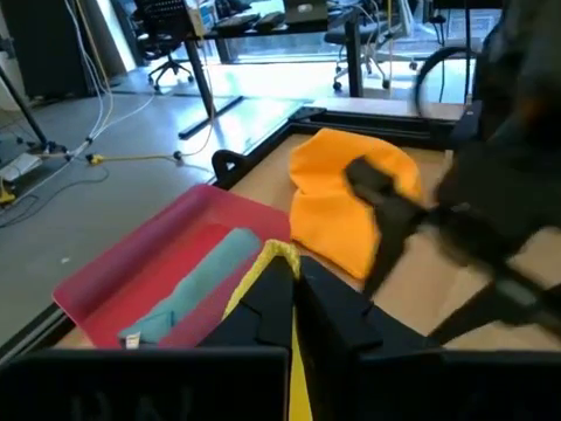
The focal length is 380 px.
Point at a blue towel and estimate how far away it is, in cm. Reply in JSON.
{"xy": [237, 246], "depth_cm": 47.6}
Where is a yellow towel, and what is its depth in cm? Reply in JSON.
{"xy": [334, 229], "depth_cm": 50.5}
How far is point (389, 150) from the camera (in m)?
0.560
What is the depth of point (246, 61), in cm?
386.7
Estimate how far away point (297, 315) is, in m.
0.090
